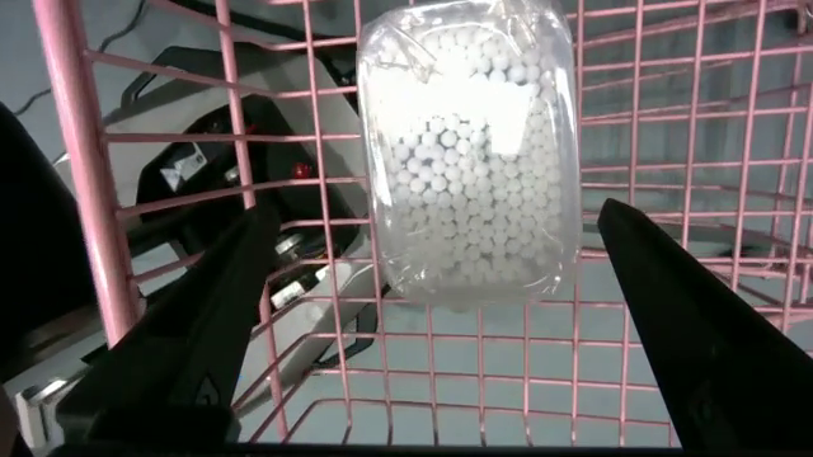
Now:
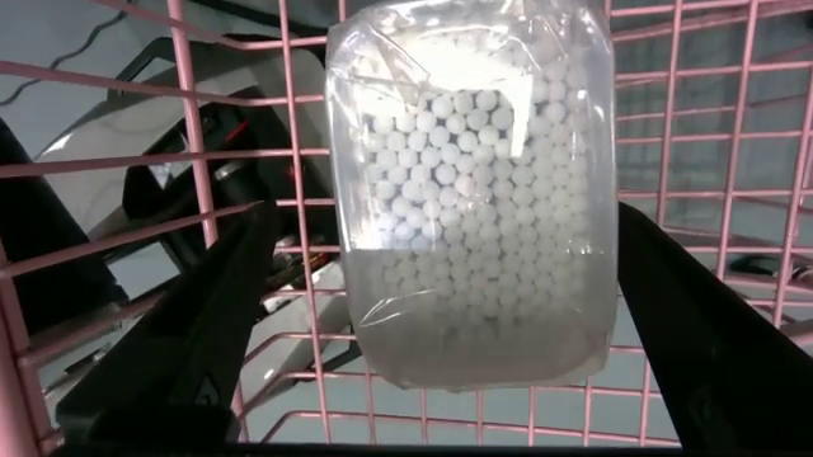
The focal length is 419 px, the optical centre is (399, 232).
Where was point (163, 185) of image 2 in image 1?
[174, 187]
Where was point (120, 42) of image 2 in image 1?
[129, 52]
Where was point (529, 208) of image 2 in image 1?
[511, 157]
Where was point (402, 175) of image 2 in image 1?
[414, 134]
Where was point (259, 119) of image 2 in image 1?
[267, 122]
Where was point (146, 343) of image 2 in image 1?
on the gripper
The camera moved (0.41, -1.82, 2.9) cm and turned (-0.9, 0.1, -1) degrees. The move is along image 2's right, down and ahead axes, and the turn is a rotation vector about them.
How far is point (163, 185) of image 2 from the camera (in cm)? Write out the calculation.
Same point in image 1: (174, 187)
Lens distortion: small
With the camera's turn undone = (174, 187) rotated by (0.9, -0.1, 1) degrees = (174, 176)
Disparity in x = 174 − 163 = 11 px
Pixels from centre = 174 − 399 = -225 px
Depth = (focal length × move right − pixels from centre × move ahead) / disparity = (419 × 0.41 − (-225) × 2.9) / 11 = (171.79 − (-652.5)) / 11 = 824.29 / 11 = 74.9 cm
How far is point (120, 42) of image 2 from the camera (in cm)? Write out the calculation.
Same point in image 1: (129, 52)
Lens distortion: small
With the camera's turn undone = (129, 52) rotated by (0.9, -0.1, 1) degrees = (129, 39)
Disparity in x = 129 − 120 = 9 px, too small to triangulate
Estimated depth ≈ 93.1 cm
